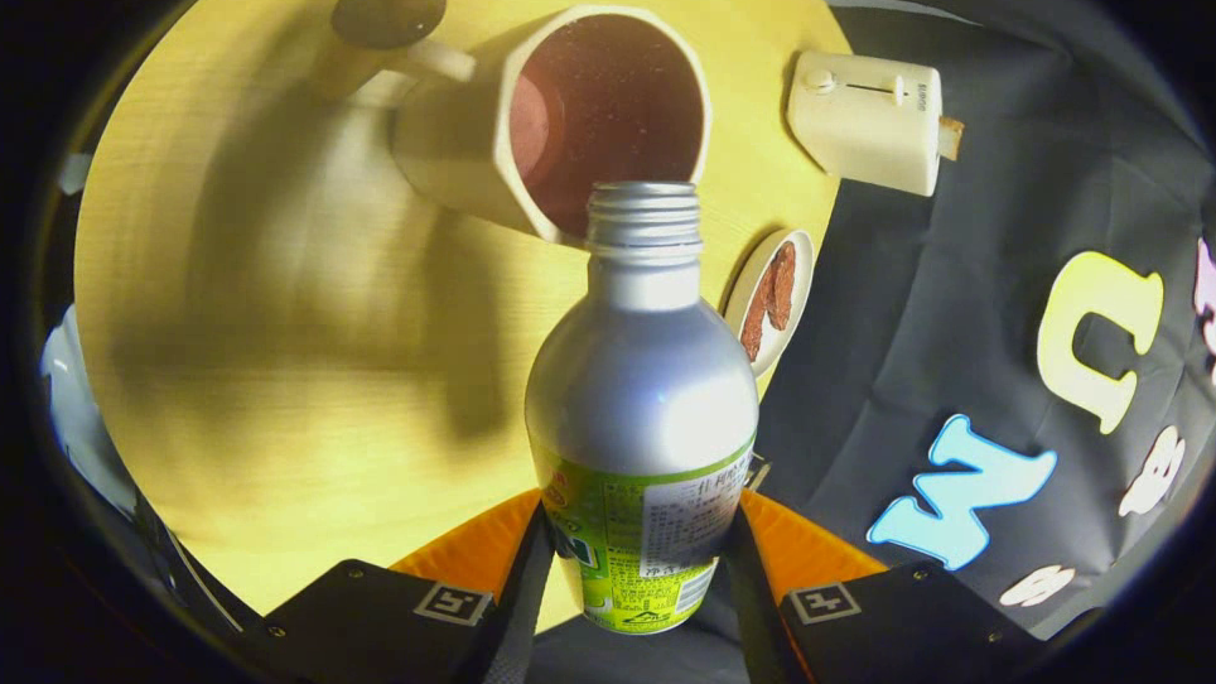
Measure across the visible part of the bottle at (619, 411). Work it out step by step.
Real size: about 5.8 cm
Edge pixels: (529, 431), (755, 381)
Size in the image = sqrt((755 - 529)^2 + (431 - 381)^2) = 231 px
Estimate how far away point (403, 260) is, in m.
0.188
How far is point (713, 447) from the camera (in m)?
0.091
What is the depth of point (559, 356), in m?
0.097
